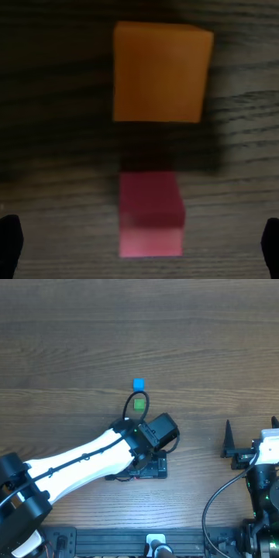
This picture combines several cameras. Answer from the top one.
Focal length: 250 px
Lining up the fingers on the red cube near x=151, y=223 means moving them 0.5 centimeters right and 0.6 centimeters up.
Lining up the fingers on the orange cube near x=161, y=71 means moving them 0.6 centimeters right and 6.1 centimeters up.
